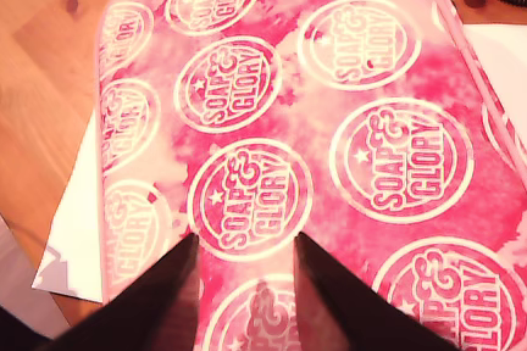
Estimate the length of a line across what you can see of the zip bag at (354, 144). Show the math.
Actual span ≈ 17.8 cm
Edge pixels: (101, 208), (502, 108)
Span in the image = √((502 − 101)² + (208 − 108)²) = 413 px
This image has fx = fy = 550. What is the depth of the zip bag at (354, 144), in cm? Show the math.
Distance = focal length × actual span / span in the image = 550 × 17.8 / 413 = 23.7 cm
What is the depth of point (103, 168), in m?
0.266
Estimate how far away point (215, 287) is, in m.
0.223
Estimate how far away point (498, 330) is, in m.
0.183
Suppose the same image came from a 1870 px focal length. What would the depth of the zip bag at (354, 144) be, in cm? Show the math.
Distance = focal length × actual span / span in the image = 1870 × 17.8 / 413 = 80.6 cm
